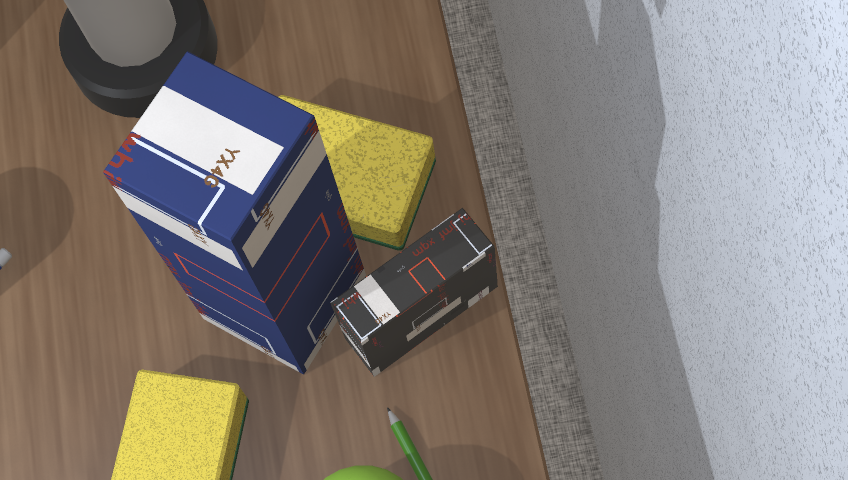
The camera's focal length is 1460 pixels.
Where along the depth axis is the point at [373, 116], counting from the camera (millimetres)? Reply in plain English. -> From the viewpoint of this photo, the point at [373, 116] is 918 millimeters away.
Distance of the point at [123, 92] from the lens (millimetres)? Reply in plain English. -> Relative to the camera, the point at [123, 92] sits at a depth of 899 millimeters.
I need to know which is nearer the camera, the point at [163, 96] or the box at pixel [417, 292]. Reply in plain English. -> Of the point at [163, 96] and the box at pixel [417, 292], the shallower in depth is the point at [163, 96].
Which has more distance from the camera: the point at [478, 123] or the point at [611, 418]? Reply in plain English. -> Of the point at [611, 418] and the point at [478, 123], the more distant from the viewpoint is the point at [478, 123].
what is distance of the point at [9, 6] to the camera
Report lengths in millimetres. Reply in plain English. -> In camera coordinates, the point at [9, 6] has a depth of 967 millimeters.
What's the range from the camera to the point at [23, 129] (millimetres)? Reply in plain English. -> From where the picture was taken, the point at [23, 129] is about 933 millimeters away.
